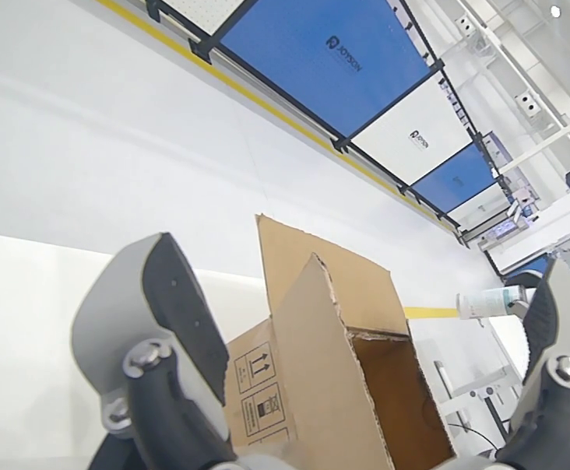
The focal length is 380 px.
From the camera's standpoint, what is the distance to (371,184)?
3502 mm

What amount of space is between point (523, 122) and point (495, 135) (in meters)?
0.571

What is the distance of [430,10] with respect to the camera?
6963 mm

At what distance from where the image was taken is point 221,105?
218.2 centimetres

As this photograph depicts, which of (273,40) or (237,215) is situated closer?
(237,215)

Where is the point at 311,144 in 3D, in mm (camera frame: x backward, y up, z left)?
(-2861, 690, -202)

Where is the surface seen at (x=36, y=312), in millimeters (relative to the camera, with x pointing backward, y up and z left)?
(-386, -72, 228)

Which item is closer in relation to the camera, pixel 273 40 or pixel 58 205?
pixel 58 205

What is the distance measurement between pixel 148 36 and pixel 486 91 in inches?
269.04

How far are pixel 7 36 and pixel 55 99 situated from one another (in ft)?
0.810

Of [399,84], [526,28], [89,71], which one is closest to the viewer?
[89,71]

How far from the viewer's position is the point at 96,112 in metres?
1.471

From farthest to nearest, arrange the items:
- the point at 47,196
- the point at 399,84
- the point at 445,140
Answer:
the point at 445,140 → the point at 399,84 → the point at 47,196

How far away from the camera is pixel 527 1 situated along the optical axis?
22.540 feet

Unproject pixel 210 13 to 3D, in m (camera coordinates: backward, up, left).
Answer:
(-2.152, 1.214, 0.405)

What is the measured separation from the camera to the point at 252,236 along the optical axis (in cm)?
173.0

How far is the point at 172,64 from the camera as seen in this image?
203.6 centimetres

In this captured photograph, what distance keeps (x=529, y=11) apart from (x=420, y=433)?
9.439 metres

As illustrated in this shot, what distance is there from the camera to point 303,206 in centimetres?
225.5

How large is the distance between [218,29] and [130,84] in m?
0.807

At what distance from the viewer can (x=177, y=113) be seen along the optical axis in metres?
1.824

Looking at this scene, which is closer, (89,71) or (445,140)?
(89,71)

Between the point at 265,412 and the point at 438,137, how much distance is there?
12.159 ft
